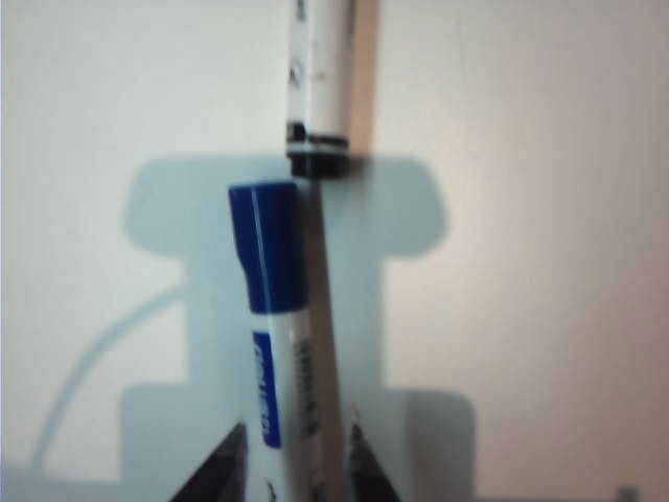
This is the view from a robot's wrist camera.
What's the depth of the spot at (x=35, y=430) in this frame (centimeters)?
Depth: 13.8 centimeters.
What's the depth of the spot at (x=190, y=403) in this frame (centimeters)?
Depth: 13.3 centimeters.
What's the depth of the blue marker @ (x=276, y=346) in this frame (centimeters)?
Depth: 11.5 centimeters.
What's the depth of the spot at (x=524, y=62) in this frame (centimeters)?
Depth: 11.6 centimeters.
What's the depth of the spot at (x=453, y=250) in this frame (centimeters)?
Depth: 12.2 centimeters.
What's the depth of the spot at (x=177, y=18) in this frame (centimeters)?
Depth: 12.2 centimeters.
